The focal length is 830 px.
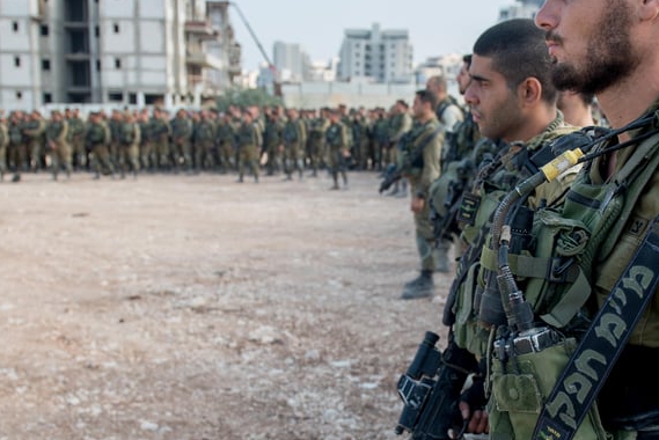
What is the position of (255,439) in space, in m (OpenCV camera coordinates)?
(-0.40, 1.19, 4.48)

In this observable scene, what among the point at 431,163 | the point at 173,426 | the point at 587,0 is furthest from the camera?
the point at 431,163

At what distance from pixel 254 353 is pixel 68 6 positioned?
182 feet

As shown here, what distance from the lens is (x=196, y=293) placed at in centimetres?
778

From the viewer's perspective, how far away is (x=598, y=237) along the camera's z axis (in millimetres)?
1404

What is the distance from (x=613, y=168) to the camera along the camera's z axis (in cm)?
163

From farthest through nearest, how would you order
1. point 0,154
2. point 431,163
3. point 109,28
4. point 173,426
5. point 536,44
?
point 109,28
point 0,154
point 431,163
point 173,426
point 536,44

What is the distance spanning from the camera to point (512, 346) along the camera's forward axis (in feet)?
4.64

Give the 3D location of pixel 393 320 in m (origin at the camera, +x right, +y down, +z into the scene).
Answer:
(0.53, 0.84, 6.89)

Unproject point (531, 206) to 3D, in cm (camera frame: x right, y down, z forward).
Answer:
(41, -3, 166)

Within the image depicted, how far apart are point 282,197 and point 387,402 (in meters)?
12.7

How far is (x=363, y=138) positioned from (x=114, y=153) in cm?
665

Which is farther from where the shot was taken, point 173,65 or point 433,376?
point 173,65

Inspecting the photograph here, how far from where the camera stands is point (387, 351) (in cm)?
599

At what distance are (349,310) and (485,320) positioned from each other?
5664 mm

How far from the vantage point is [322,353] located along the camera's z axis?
596 cm

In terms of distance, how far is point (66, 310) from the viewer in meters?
7.12

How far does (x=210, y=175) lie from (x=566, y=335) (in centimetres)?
2275

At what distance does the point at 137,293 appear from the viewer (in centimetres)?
777

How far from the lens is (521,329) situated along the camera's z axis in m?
1.44

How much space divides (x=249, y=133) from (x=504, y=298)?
20853mm

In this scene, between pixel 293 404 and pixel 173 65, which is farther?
pixel 173 65

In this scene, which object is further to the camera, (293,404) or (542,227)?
(293,404)
